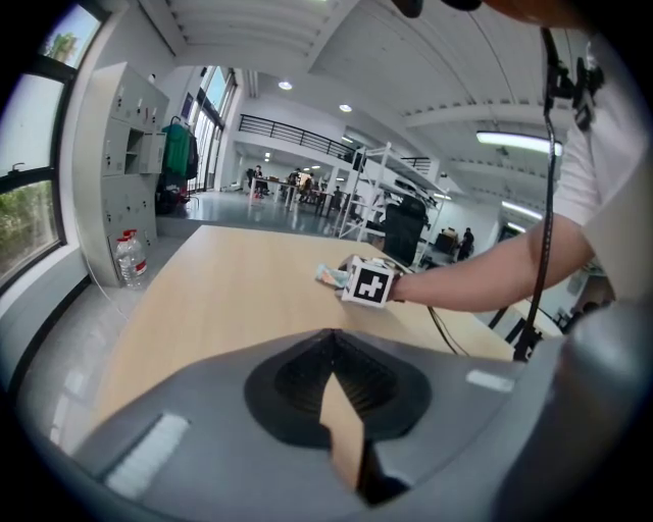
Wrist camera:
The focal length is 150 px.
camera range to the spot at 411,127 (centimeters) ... 217
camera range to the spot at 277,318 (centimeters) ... 31
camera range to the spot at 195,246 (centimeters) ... 47
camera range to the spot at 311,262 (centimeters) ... 60
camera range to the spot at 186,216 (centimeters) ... 178
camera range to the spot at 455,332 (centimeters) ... 38
